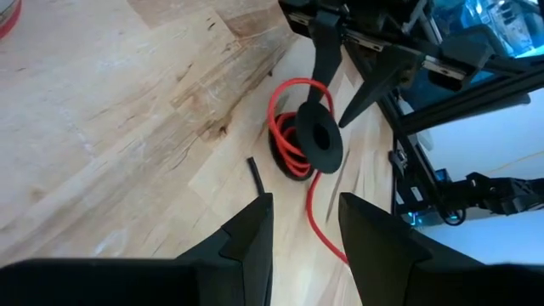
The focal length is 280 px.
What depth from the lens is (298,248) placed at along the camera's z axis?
23.0 centimetres

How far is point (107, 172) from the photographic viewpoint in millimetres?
137

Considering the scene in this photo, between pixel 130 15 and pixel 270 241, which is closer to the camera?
pixel 270 241

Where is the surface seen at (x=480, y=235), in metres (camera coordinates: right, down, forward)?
(2.054, 0.798, 2.715)

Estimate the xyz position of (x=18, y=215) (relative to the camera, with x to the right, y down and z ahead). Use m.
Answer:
(-0.101, 0.024, 0.108)

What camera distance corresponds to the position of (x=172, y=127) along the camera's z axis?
17.5 cm

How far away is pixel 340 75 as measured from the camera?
44.5cm

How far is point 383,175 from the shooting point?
0.448 meters

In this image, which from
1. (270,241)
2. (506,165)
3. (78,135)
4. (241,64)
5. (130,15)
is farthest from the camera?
(506,165)

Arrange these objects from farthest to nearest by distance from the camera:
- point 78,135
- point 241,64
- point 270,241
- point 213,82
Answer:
point 241,64, point 213,82, point 78,135, point 270,241

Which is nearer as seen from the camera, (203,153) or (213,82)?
(203,153)

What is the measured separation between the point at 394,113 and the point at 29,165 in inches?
23.17

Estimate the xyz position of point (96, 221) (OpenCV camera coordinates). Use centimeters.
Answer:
(-8.3, 3.1, 12.7)

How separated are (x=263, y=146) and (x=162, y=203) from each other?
4.14 inches

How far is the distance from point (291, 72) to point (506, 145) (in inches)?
116.19

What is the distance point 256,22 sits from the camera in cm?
29.5

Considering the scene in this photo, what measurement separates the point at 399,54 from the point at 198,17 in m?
0.166

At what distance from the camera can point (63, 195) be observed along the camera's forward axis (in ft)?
0.395

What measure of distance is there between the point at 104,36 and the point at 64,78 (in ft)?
0.126

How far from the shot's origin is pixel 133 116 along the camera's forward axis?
0.157 m

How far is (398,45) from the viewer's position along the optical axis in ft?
0.738

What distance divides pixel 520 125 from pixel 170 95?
309.3cm

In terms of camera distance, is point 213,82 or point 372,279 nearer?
point 372,279
